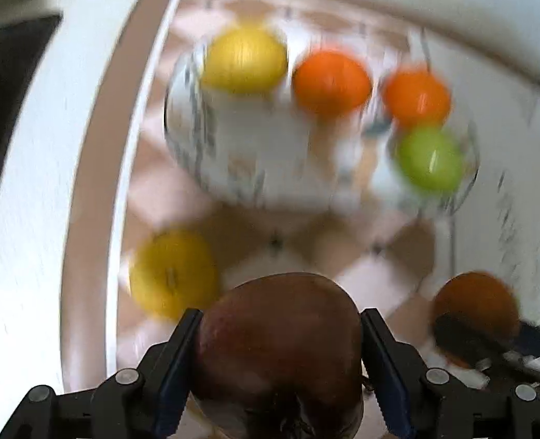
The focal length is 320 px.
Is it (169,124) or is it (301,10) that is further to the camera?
(301,10)

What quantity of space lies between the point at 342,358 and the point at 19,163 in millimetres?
298

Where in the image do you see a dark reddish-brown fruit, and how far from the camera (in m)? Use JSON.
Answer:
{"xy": [278, 362], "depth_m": 0.075}

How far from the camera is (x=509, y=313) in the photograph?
0.464 ft

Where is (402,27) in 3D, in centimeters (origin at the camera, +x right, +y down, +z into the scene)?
(15.5, -23.0, 30.5)

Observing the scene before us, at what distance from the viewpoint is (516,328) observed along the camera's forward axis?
0.138 metres

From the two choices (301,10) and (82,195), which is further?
(301,10)

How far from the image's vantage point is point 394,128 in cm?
26.7

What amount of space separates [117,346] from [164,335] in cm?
4.0

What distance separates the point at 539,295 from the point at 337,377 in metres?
0.374

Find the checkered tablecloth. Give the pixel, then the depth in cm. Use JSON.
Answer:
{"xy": [392, 277], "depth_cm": 25.1}

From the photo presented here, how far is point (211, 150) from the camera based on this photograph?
0.233m

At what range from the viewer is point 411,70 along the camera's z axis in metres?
0.232

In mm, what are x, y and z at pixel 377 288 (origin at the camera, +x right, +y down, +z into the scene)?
(88, 56, 248)

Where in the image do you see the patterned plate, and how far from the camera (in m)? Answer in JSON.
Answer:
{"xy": [194, 126], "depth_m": 0.231}

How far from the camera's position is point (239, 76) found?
20.5 centimetres

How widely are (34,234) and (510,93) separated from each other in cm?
57.3

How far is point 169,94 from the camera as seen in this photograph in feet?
0.719

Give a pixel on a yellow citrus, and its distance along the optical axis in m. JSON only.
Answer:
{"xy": [174, 275], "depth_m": 0.174}

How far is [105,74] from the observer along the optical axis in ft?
0.800
